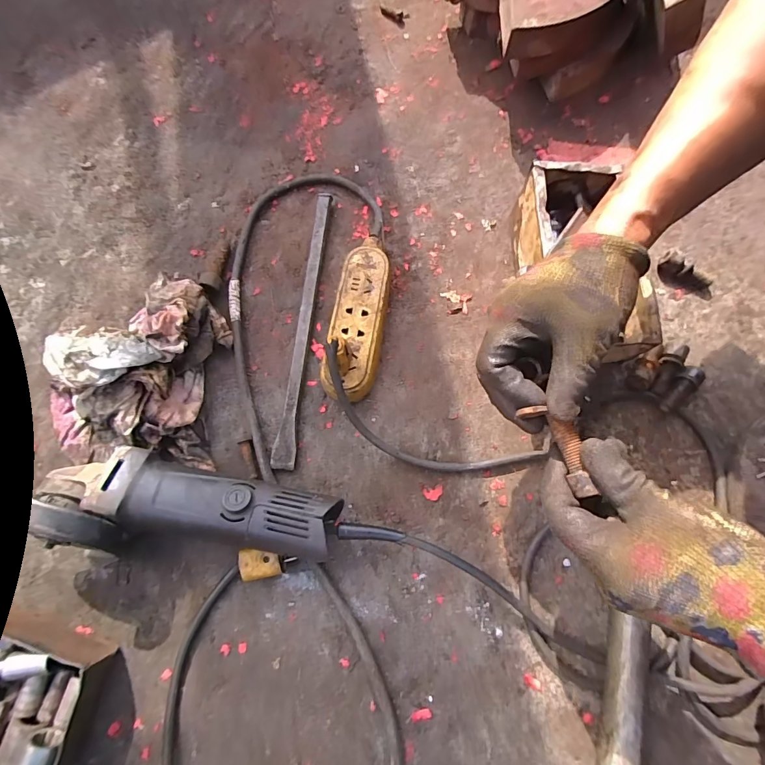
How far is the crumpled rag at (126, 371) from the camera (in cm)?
40.6
